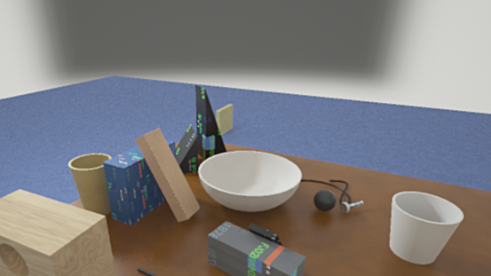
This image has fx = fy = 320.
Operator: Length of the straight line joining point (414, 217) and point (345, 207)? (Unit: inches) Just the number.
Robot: 6
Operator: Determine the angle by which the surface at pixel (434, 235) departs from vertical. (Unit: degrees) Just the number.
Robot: 10
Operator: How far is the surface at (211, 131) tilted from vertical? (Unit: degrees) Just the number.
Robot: 0
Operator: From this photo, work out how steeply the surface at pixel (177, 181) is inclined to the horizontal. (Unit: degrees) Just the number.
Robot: 60
